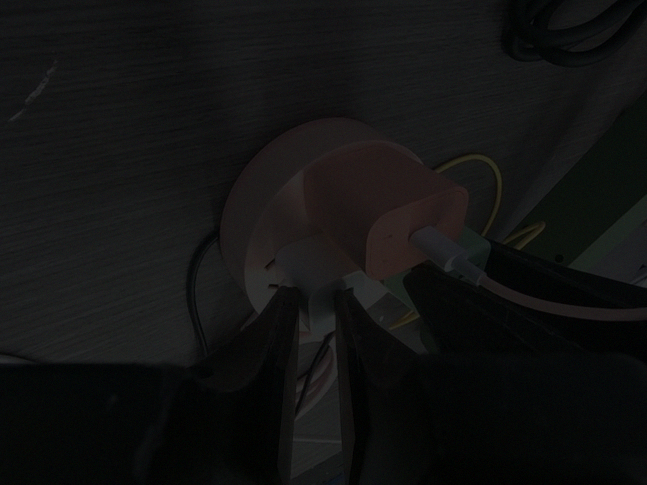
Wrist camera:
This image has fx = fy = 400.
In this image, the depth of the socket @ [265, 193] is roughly 15.1 cm.
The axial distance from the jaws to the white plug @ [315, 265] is 0.7 cm.
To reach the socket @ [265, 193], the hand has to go left.
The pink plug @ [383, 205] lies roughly 4.6 cm from the fingertips.
